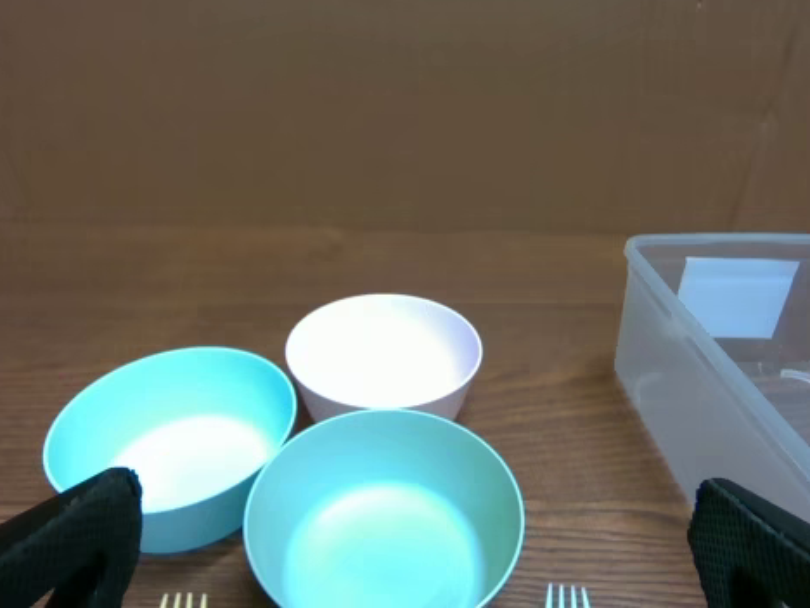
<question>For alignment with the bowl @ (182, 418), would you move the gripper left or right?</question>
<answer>Left.</answer>
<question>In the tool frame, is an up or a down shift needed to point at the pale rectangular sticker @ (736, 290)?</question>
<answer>Down.</answer>
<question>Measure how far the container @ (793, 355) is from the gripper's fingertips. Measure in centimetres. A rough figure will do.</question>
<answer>About 42 centimetres.</answer>
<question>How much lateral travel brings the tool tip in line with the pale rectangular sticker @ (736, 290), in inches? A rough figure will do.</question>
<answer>Right by 9 inches.</answer>
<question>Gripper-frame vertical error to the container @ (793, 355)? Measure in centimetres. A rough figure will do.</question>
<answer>Down by 15 centimetres.</answer>
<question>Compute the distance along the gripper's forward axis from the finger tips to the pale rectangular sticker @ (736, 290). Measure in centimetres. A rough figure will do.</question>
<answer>About 28 centimetres.</answer>
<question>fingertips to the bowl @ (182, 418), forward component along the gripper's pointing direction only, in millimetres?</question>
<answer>About 198 millimetres.</answer>
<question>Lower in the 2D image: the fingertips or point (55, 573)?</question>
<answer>Point (55, 573).</answer>
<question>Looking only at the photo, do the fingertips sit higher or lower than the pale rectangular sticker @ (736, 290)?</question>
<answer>Lower.</answer>
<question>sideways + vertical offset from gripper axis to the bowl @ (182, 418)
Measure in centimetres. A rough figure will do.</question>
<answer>Left by 14 centimetres, down by 14 centimetres.</answer>
